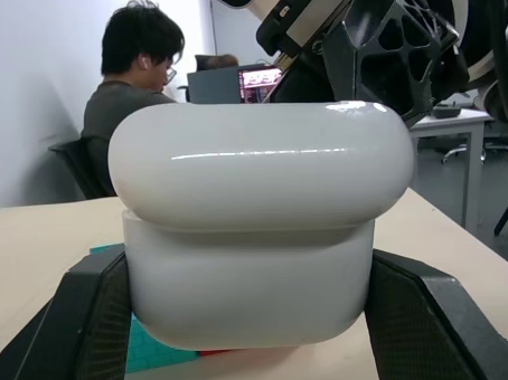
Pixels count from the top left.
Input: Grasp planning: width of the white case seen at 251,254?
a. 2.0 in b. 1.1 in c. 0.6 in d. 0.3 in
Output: a.
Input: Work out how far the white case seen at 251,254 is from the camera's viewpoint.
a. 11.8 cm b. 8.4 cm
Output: b.
